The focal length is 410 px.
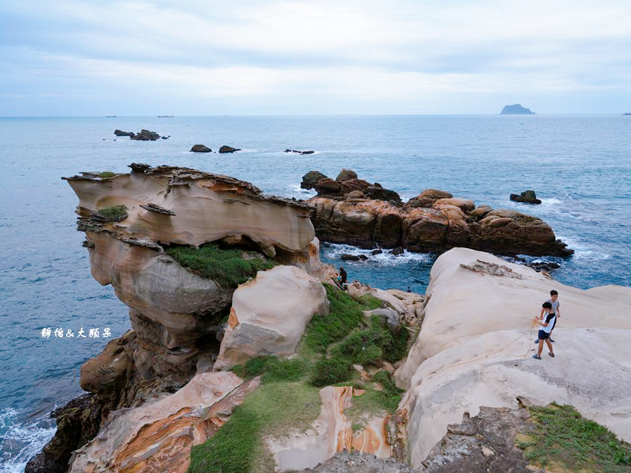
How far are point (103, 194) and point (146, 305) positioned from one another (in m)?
5.27

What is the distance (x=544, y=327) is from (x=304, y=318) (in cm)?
813

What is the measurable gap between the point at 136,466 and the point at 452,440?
7589 millimetres

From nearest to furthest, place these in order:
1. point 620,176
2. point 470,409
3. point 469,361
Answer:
point 470,409
point 469,361
point 620,176

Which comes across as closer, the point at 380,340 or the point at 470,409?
the point at 470,409

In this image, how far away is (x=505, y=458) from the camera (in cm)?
794

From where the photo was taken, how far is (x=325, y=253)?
134 feet

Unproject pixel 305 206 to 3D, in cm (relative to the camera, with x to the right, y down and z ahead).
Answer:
(-49, -142, 1975)

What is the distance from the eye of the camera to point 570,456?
7826 mm

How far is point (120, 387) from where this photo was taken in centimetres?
1994

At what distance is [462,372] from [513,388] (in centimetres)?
138

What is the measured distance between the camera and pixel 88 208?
58.2ft

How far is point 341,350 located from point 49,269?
1226 inches

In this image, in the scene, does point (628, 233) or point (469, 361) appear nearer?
point (469, 361)

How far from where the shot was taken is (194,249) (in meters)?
16.8

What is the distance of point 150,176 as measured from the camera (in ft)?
59.9

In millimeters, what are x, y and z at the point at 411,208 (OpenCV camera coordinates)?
(10145, -2914, 43186)

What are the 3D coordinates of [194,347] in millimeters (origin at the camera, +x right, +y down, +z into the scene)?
(-5077, 4705, 17546)

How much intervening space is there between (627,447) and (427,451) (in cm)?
393

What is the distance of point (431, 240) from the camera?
4000cm

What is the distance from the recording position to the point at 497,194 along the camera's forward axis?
6090cm

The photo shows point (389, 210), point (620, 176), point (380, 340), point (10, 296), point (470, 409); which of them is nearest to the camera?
point (470, 409)

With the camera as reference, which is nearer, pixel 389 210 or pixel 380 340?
pixel 380 340
